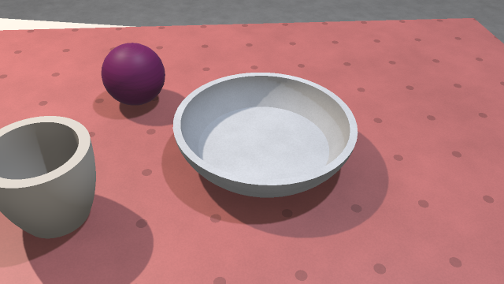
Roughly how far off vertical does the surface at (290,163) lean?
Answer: 90 deg.
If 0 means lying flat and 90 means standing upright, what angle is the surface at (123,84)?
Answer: 78 deg.
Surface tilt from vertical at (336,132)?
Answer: 32 deg.
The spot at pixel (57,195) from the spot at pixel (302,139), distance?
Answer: 0.136 metres.
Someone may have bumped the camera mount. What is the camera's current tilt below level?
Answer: 40 deg.
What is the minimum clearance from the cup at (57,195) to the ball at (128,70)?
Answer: 0.059 metres.
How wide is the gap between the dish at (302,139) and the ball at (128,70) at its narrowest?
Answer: 0.028 metres.
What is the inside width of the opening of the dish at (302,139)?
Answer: 0.093 metres.
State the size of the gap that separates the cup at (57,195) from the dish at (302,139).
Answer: 0.041 metres.
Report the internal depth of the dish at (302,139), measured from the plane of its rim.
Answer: 0.018 metres.
